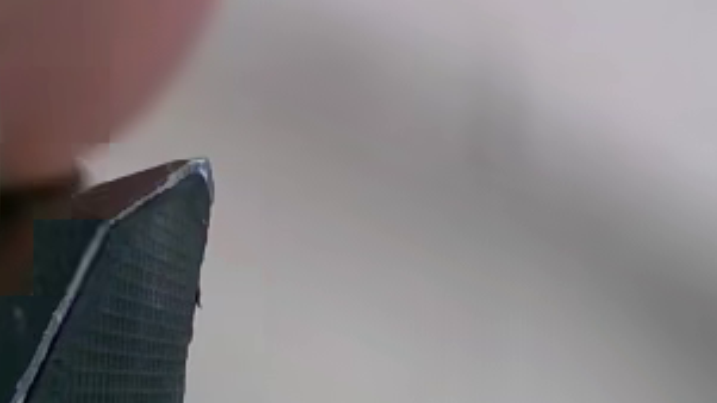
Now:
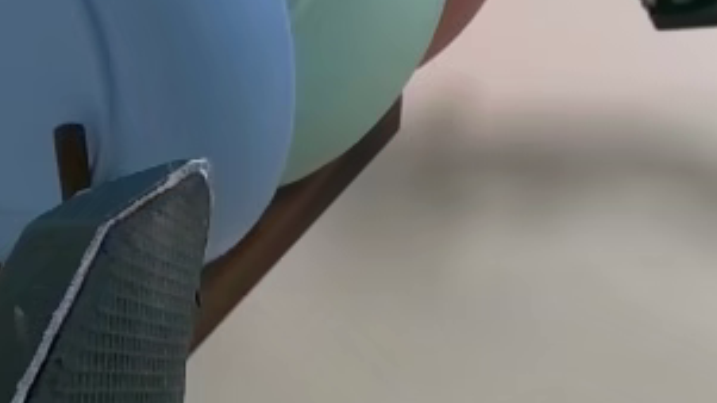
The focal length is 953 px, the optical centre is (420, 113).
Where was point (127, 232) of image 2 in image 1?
on the gripper
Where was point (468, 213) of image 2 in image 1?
hidden
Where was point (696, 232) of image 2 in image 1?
[477, 359]
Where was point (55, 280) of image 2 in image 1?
on the gripper
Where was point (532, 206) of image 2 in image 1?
[240, 335]
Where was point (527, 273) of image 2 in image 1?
out of view
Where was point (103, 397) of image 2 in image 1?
on the gripper
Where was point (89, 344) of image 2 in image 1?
on the gripper
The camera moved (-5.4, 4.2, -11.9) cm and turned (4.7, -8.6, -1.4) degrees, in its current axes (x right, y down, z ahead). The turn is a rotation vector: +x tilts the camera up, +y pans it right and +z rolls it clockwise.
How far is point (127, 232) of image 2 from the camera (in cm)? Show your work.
In image 1: it moves with the camera, so can't triangulate
Estimated depth ≈ 7.9 cm
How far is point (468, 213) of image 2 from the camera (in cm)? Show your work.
In image 1: hidden, so can't triangulate
Estimated depth ≈ 35.6 cm
